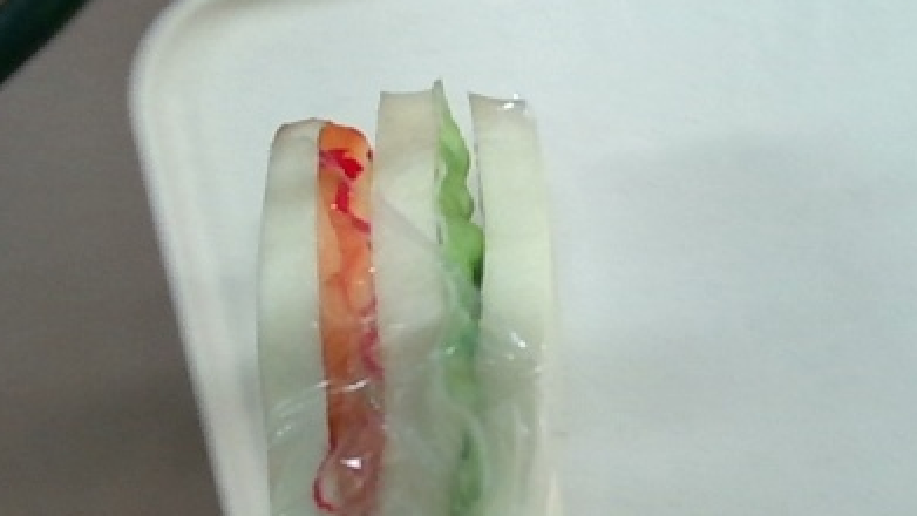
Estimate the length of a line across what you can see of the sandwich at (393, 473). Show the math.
Actual span ≈ 4.1 cm
Edge pixels: (268, 473), (549, 473)
Span in pixels = 549 - 268 = 281 px
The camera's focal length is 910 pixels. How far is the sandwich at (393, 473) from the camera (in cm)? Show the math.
Depth = focal length * actual span / span in pixels = 910 * 4.1 / 281 = 13.3 cm
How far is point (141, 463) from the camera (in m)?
0.293
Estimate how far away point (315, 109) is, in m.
0.265
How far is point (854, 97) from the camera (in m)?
0.255
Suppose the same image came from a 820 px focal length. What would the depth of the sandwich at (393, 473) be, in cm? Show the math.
Depth = focal length * actual span / span in pixels = 820 * 4.1 / 281 = 12.0 cm
